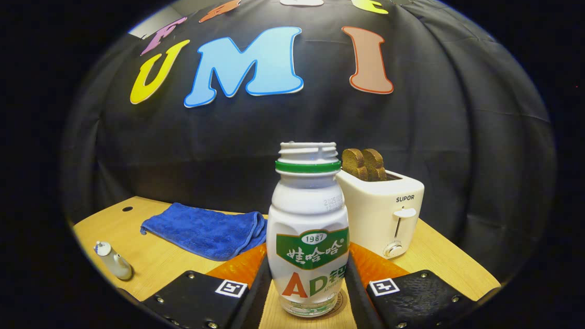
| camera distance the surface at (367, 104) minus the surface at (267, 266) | 11.5in. |
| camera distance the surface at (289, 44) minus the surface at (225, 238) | 2.2in. |
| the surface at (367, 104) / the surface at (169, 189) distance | 27.4in. |
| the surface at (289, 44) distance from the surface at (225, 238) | 22.7in. |
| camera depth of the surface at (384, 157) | 16.3in. |
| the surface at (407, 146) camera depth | 15.8in. |
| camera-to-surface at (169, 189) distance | 18.2in. |
